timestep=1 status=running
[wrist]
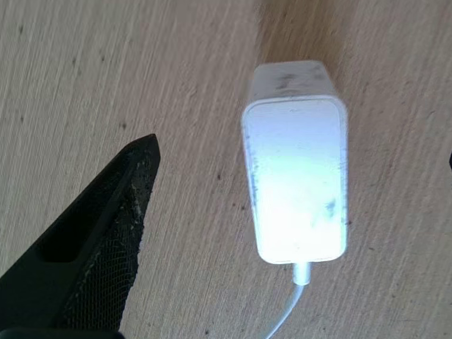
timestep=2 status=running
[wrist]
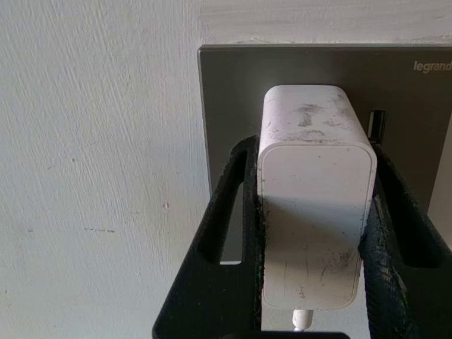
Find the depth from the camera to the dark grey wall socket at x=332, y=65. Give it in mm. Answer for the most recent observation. 125 mm
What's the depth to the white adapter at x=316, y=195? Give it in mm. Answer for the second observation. 96 mm
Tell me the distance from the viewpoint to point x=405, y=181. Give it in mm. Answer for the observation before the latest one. 155 mm
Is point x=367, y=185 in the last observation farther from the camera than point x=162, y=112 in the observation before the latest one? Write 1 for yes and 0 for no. 0
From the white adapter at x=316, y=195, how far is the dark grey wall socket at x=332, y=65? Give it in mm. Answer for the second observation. 52 mm
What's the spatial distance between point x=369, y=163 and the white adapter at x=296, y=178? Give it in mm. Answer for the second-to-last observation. 73 mm
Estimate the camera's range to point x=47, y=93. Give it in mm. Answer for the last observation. 156 mm
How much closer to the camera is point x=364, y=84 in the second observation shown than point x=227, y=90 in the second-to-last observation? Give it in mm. 34 mm
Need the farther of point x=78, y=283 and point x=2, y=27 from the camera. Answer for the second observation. point x=78, y=283
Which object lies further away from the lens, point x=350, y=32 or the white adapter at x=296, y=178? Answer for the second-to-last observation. point x=350, y=32
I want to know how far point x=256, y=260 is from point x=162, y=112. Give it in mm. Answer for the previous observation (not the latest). 75 mm
